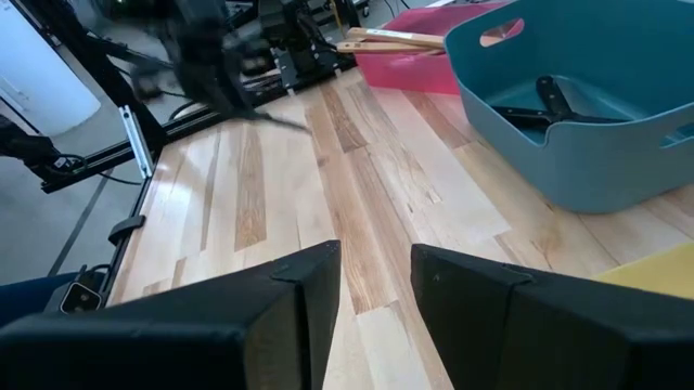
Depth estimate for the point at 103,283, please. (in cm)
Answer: roughly 48.7 centimetres
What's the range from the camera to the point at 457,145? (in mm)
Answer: roughly 461 millimetres
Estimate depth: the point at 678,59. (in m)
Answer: roughly 0.345 metres
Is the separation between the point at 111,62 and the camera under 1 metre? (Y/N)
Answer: Y
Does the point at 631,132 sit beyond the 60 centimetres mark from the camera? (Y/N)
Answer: N
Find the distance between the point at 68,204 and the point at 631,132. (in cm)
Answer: roughly 342.0 centimetres
